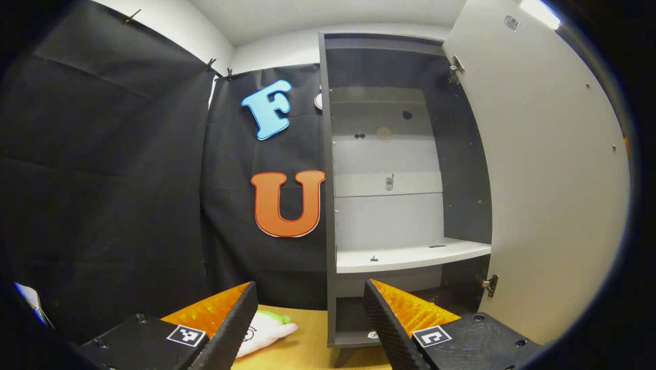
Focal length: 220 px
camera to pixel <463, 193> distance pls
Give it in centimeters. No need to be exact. Approximately 54 centimeters.
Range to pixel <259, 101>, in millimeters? Approximately 1070 millimeters.
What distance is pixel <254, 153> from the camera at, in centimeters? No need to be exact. Approximately 101 centimeters.
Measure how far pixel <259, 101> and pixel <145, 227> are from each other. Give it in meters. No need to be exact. Approximately 0.92 meters.
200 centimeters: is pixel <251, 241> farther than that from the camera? No.
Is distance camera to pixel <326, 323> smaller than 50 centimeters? No.
